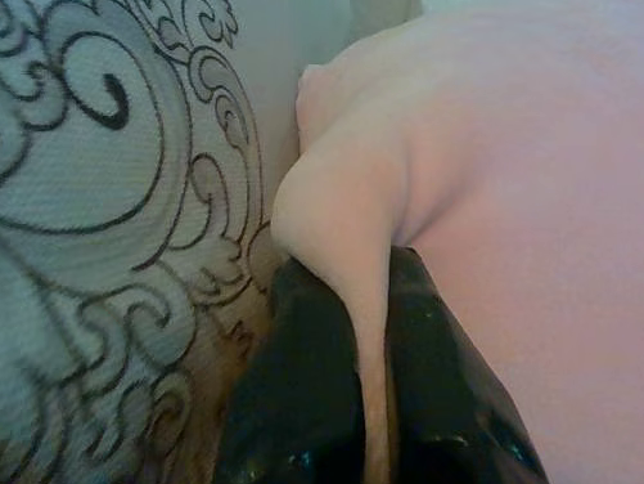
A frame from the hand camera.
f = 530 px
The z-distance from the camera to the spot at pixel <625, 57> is 12.9 centimetres.
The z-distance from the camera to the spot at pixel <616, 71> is 12.6 centimetres.
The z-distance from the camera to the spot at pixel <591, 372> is 8.7 centimetres.
